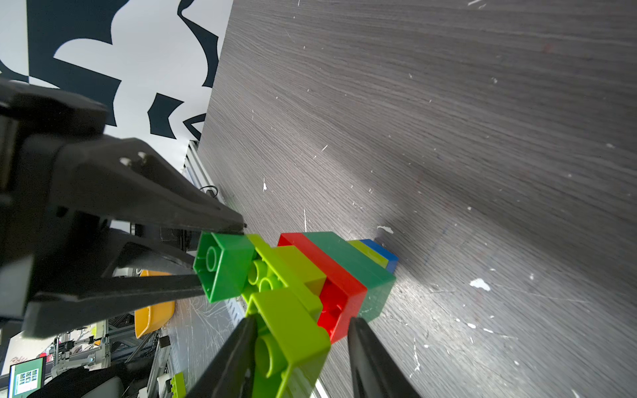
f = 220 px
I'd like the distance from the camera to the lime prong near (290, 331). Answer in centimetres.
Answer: 8.2
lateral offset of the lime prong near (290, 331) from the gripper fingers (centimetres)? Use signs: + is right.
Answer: -0.7
